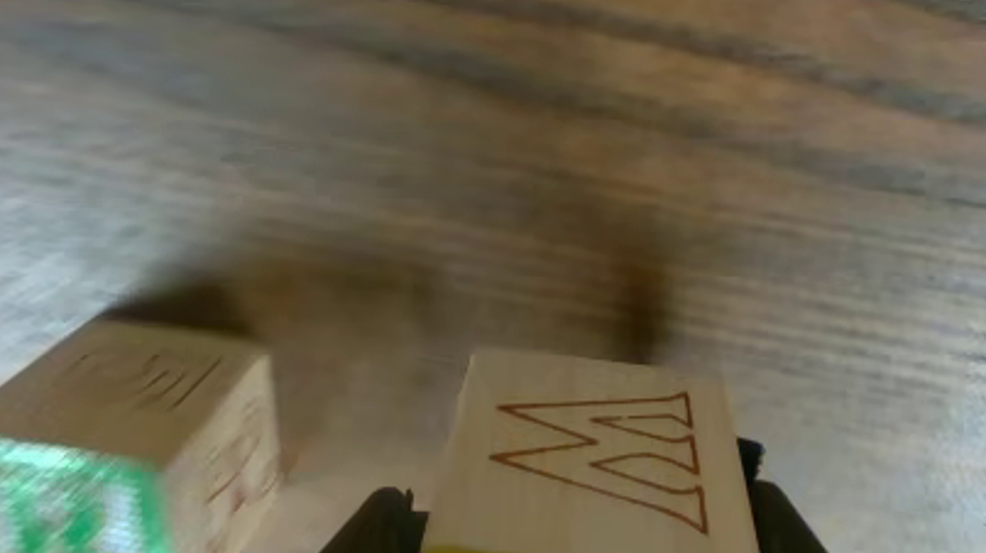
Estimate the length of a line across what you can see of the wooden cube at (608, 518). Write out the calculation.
Physical span ≈ 3.1 cm
Endpoints: (431, 518), (749, 518)
Span in pixels = 749 − 431 = 318 px
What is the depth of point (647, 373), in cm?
9.5
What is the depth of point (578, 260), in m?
0.110
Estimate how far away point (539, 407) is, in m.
0.089
